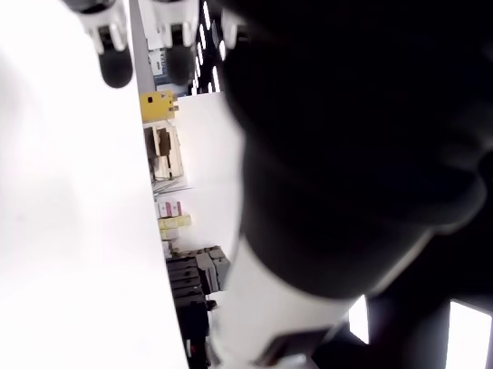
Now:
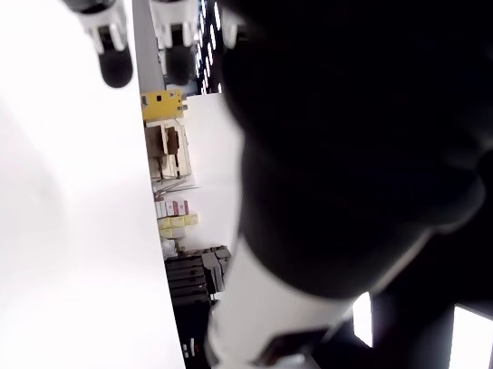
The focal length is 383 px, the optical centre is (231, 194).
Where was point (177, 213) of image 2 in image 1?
[170, 215]
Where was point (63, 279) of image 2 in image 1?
[92, 308]
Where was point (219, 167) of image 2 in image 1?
[212, 168]
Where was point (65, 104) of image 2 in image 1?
[81, 130]
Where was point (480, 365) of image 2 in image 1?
[478, 360]
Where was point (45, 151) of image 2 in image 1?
[68, 183]
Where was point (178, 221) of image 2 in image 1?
[172, 222]
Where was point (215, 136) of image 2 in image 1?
[207, 136]
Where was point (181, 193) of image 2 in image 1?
[174, 194]
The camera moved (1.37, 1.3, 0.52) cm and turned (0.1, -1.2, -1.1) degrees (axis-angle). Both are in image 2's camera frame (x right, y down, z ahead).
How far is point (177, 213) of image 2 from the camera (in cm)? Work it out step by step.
In image 1: (170, 215)
Lens distortion: small
With the camera's turn undone = (170, 215) rotated by (-0.1, 1.2, 1.1) degrees = (178, 215)
Disparity in y = 215 − 213 = 2 px, too small to triangulate
Depth by eye ≈ 421.3 cm
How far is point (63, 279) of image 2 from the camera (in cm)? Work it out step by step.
In image 1: (92, 308)
Lens distortion: too large to triangulate
Depth by eye ≈ 14.8 cm
